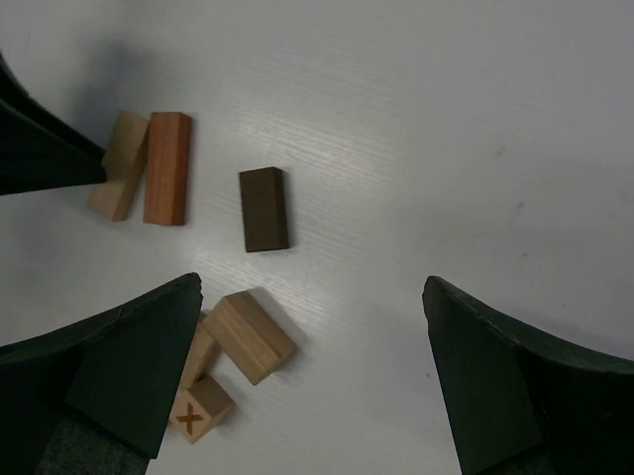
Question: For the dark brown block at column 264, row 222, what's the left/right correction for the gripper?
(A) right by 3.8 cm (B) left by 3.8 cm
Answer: (B) left by 3.8 cm

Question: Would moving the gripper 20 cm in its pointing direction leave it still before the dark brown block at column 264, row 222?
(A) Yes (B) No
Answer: (B) No

